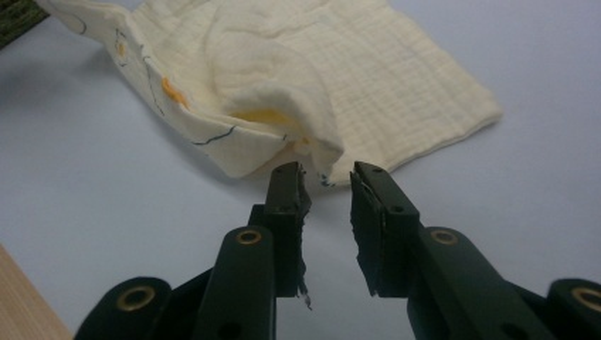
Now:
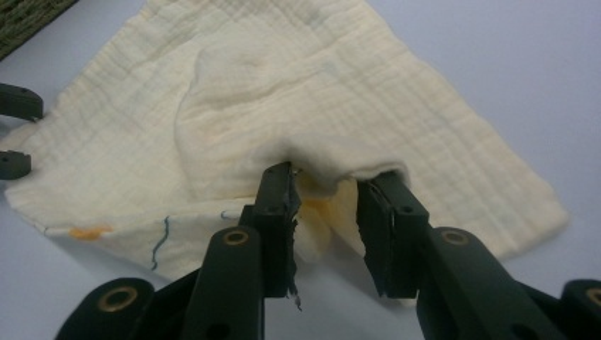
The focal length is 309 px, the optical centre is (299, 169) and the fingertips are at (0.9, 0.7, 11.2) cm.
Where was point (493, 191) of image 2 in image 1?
[448, 98]
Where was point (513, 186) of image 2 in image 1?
[463, 94]
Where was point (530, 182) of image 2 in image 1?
[476, 89]
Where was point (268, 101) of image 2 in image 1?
[275, 41]
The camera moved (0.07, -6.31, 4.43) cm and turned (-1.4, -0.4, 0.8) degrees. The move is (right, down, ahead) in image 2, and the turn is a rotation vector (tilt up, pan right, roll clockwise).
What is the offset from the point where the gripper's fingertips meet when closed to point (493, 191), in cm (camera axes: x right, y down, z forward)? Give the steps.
In image 1: (448, 98)
Lens distortion: small
Without the rotation = (448, 98) rotated by (1.4, 0.4, -0.8) degrees = (451, 88)
Disparity in y = 88 - 191 = -103 px
Pixels from centre = 88 - 169 = -81 px
Depth = (focal length * move down - pixels from centre * move ahead) / disparity = (309 * (-6.31) - (-81) * 4.43) / (-103) = (-1949.79 - (-358.83)) / (-103) = -1590.96 / (-103) = 15.4 cm
Right of the camera = (x - centre x) * depth / focal length = (493 - 299) * 15.4 / 309 = 9.7 cm
Down from the camera = (y - centre y) * depth / focal length = (191 - 169) * 15.4 / 309 = 1.1 cm
From the fingertips = (right, down, depth) - fingertips = (9.7, 1.1, 15.4) - (0.9, 0.7, 11.2) = (8.8, 0.4, 4.2) cm
Between the fingers? no
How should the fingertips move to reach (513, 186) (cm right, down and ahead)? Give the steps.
In image 1: (463, 94)
Lens distortion: small
Without the rotation = (463, 94) rotated by (1.4, 0.4, -0.8) degrees = (466, 83)
Disparity in y = 83 - 186 = -103 px
Pixels from centre = 83 - 169 = -86 px
Depth = (focal length * move down - pixels from centre * move ahead) / disparity = (309 * (-6.31) - (-86) * 4.43) / (-103) = (-1949.79 - (-380.98)) / (-103) = -1568.81 / (-103) = 15.2 cm
Right of the camera = (x - centre x) * depth / focal length = (513 - 299) * 15.2 / 309 = 10.5 cm
Down from the camera = (y - centre y) * depth / focal length = (186 - 169) * 15.2 / 309 = 0.8 cm
From the fingertips = (right, down, depth) - fingertips = (10.5, 0.8, 15.2) - (0.9, 0.7, 11.2) = (9.6, 0.1, 4.0) cm
Between the fingers? no
